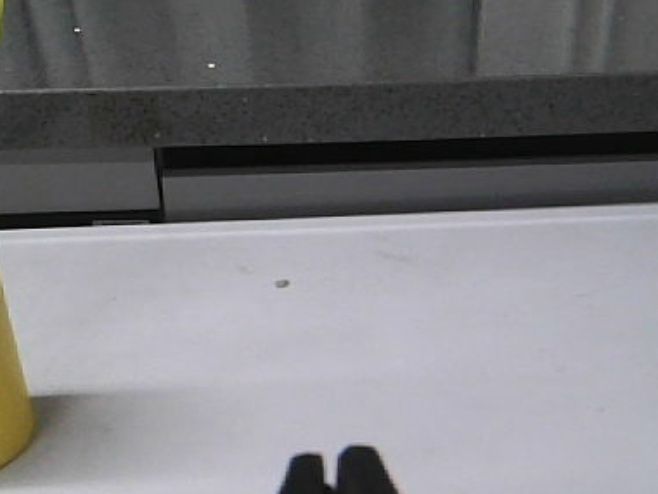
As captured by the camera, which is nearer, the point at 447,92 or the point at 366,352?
the point at 366,352

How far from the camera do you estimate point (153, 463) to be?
373 millimetres

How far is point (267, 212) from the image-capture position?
599 mm

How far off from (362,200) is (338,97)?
0.267ft

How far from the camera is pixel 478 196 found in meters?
0.600

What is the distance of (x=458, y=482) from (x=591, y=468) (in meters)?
0.058

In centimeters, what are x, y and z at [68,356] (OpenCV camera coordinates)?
(-13.7, 5.8, 44.9)

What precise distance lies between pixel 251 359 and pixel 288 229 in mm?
153

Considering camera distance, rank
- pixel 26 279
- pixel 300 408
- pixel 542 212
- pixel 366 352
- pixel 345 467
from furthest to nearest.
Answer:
pixel 542 212 → pixel 26 279 → pixel 366 352 → pixel 300 408 → pixel 345 467

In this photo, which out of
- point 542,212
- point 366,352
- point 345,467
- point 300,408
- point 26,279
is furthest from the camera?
point 542,212

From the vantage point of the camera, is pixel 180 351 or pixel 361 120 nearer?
pixel 180 351

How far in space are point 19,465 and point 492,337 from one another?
0.242 metres

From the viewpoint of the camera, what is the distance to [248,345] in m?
0.454

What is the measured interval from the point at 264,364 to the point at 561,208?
26.6cm

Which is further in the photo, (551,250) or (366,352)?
(551,250)

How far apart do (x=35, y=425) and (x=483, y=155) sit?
0.348 metres

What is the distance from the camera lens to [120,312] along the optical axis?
48.8 cm

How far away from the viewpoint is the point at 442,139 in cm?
59.4

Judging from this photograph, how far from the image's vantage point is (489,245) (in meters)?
0.550

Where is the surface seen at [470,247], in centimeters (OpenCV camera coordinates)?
(9.1, 0.0, 54.9)

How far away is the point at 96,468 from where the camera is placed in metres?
0.370

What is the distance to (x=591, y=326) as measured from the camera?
0.462 metres

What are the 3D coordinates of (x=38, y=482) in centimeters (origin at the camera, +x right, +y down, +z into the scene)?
(-12.4, 10.0, 36.2)
